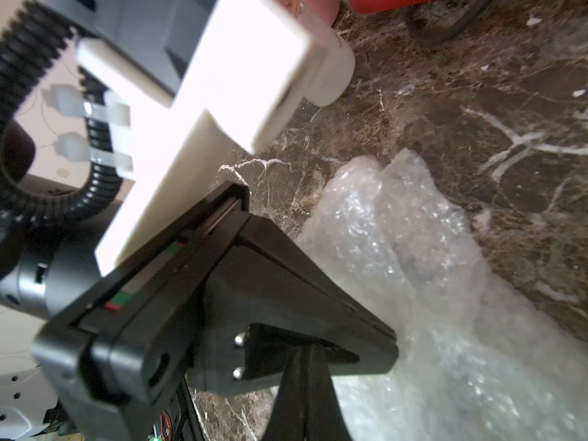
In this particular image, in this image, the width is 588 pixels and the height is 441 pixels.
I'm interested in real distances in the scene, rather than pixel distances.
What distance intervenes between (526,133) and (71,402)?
230 millimetres

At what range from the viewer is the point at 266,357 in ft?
0.374

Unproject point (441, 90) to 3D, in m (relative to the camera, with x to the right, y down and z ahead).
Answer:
(0.113, -0.092, 0.181)

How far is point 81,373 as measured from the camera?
0.210 feet

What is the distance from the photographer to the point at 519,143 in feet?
0.459

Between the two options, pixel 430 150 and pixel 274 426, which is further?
pixel 430 150

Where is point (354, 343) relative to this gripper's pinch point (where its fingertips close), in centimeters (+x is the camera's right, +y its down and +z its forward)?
(1.9, -0.5, 0.1)

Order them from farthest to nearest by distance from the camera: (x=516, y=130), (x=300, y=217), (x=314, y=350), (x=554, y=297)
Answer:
(x=300, y=217) > (x=516, y=130) > (x=554, y=297) > (x=314, y=350)

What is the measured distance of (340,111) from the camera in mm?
258

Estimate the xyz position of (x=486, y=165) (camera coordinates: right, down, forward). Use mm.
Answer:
(122, -33, 150)

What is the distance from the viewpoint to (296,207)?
276mm

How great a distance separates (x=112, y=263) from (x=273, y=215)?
0.224 m

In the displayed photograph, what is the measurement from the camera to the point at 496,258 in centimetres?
13.7

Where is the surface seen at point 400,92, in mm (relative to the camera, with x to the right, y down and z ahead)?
(93, -103, 208)

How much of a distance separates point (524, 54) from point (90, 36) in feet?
0.725

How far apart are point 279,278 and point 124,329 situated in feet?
0.158

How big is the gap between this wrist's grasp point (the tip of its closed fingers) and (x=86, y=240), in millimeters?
97

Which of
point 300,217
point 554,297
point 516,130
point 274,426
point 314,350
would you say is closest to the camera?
point 274,426

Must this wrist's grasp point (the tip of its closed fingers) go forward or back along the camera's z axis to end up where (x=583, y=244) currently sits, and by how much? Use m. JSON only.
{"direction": "forward", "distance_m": 0.018}

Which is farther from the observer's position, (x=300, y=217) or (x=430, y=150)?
(x=300, y=217)

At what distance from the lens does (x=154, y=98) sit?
64 mm

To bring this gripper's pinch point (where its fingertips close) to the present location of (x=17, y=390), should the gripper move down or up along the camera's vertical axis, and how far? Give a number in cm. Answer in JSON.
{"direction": "down", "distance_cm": 13.5}

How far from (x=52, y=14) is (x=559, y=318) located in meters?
0.225

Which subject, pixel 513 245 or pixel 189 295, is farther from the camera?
pixel 513 245

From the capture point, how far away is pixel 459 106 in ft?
0.555

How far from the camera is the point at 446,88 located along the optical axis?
0.179 m

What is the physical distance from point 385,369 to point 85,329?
4.14 inches
